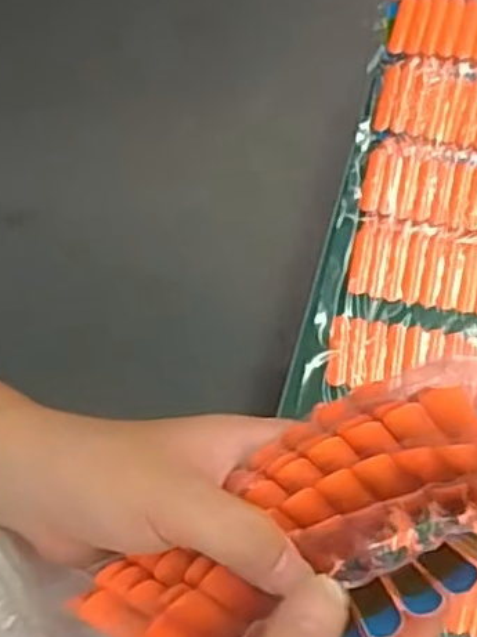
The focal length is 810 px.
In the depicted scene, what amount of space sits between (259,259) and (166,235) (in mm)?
245

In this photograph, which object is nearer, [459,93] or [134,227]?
[459,93]

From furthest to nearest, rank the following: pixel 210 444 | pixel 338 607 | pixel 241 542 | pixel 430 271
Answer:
pixel 430 271, pixel 210 444, pixel 241 542, pixel 338 607

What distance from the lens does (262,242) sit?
6.328 ft

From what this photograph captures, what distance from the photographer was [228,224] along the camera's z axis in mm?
1951

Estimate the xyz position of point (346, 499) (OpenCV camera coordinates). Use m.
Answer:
(0.041, 0.069, 0.306)

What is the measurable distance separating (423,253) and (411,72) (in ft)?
0.59

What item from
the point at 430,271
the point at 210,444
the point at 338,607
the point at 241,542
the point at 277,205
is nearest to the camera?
the point at 338,607

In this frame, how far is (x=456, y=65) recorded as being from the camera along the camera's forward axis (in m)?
0.77

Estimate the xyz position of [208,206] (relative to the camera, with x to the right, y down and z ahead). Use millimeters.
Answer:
(-74, -268, 1968)

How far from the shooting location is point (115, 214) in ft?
6.72

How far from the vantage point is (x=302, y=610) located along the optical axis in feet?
0.84

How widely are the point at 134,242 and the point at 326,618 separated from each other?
179.8 centimetres

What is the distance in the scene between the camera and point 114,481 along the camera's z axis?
28.8 cm

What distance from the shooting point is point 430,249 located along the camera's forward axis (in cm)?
72.9

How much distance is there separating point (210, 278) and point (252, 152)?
313mm

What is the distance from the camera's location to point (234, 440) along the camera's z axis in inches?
12.39

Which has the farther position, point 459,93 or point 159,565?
point 459,93

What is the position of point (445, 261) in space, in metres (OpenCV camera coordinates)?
(0.183, -0.050, 0.724)

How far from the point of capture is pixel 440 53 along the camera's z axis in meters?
0.78

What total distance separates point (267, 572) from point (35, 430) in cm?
10.2

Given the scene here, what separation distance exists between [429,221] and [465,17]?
0.21 m
